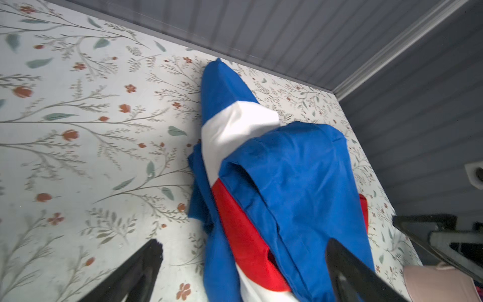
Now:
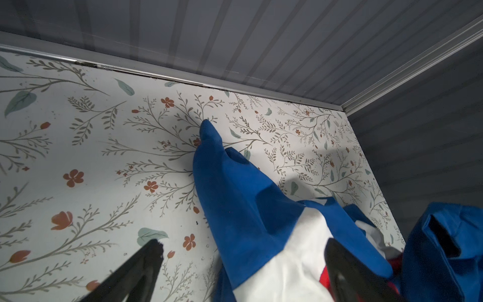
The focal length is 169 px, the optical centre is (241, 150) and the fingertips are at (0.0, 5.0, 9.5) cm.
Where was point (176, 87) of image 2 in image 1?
[194, 52]
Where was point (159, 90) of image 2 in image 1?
[182, 52]
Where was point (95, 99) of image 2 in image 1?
[142, 50]
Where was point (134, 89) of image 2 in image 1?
[166, 48]
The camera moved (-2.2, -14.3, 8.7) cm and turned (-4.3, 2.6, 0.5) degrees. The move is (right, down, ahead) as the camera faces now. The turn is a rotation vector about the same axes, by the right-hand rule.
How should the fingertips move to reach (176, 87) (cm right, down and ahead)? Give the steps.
Same point in image 1: (194, 52)
Lens distortion: small, but non-square pixels can throw off triangulation
Depth ~ 28.6 cm
Right of the camera ~ -10.9 cm
Down from the camera ~ -10.0 cm
From the fingertips = (right, down, depth) - fingertips = (-10.9, -10.0, 28.6) - (0.0, 5.0, 9.5) = (-10.9, -15.0, 19.1) cm
Is that point where the fingertips would close? no
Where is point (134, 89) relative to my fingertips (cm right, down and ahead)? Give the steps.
Same point in image 1: (166, 48)
Lens distortion: small, but non-square pixels can throw off triangulation
Depth ~ 24.7 cm
Right of the camera ~ -15.6 cm
Down from the camera ~ -8.3 cm
From the fingertips = (right, down, depth) - fingertips = (-15.6, -8.3, 24.7) - (0.0, 5.0, 9.5) = (-15.6, -13.3, 15.2) cm
Is that point where the fingertips would close? no
